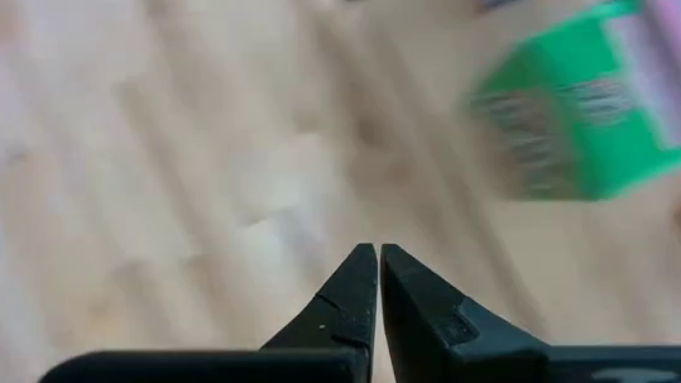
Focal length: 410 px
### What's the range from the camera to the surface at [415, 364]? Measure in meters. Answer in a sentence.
From the lens, the surface at [415, 364] is about 0.072 meters away.

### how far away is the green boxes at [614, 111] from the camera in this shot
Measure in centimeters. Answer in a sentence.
In this image, the depth of the green boxes at [614, 111] is roughly 15.5 centimeters.

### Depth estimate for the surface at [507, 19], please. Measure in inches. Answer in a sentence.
The z-distance from the camera to the surface at [507, 19] is 11.0 inches.

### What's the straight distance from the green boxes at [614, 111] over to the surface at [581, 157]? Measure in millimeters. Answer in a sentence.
Between the green boxes at [614, 111] and the surface at [581, 157], the distance is 20 millimeters.

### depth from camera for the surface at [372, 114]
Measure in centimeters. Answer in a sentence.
The estimated depth of the surface at [372, 114] from the camera is 33.0 centimeters.

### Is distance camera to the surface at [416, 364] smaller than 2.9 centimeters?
no

